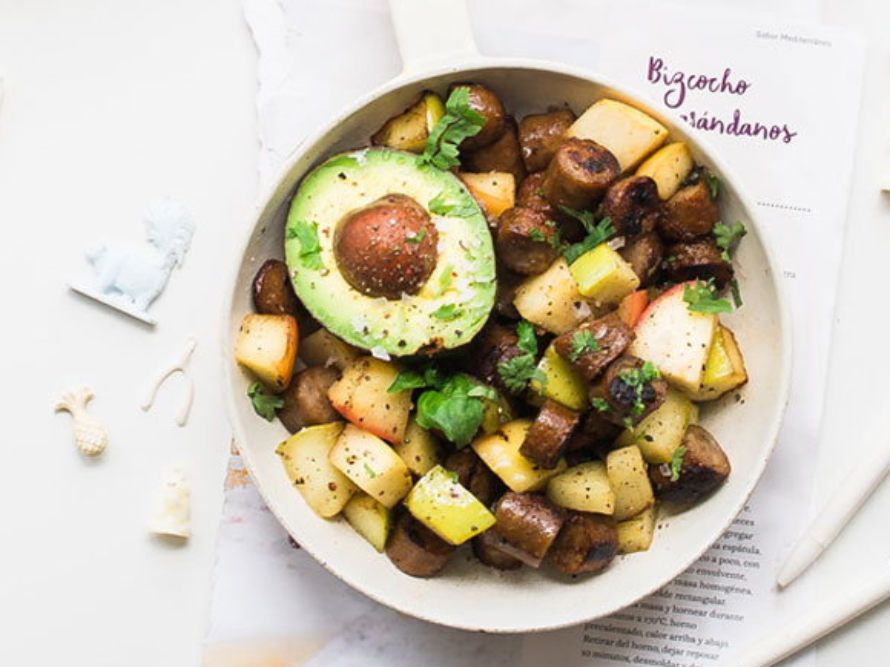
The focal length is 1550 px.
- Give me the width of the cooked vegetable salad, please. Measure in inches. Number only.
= 5.7
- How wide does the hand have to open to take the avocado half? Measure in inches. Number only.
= 2.5
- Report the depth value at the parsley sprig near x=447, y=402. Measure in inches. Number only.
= 17.0
